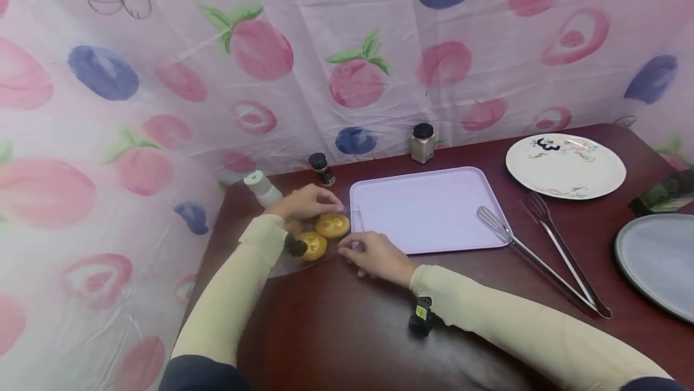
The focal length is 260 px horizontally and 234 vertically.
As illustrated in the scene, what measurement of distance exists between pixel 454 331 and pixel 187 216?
0.594 meters

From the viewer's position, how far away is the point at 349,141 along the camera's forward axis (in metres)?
0.632

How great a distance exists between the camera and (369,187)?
2.039 feet

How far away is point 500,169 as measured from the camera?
0.622 metres

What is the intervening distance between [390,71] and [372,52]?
0.052 metres

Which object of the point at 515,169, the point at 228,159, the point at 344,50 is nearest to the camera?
the point at 344,50

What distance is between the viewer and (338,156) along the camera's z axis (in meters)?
0.681

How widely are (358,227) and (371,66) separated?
352mm

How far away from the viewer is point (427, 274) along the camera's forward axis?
36.5 centimetres

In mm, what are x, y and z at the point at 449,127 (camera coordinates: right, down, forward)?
(254, -176, 608)

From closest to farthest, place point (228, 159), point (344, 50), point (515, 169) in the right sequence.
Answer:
point (344, 50) < point (515, 169) < point (228, 159)

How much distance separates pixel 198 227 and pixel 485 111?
720mm

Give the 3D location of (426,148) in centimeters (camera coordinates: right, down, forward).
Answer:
(19.8, -12.0, 60.4)

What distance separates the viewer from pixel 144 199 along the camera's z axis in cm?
49.4

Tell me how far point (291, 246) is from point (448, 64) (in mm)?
456

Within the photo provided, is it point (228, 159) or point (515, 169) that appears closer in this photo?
point (515, 169)

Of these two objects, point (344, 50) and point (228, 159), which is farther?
point (228, 159)

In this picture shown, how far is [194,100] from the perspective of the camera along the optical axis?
1.764ft

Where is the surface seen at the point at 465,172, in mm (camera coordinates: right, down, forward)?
(273, -53, 570)

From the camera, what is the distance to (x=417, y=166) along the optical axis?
0.731m

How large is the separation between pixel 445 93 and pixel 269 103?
0.363 m

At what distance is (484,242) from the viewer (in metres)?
0.488
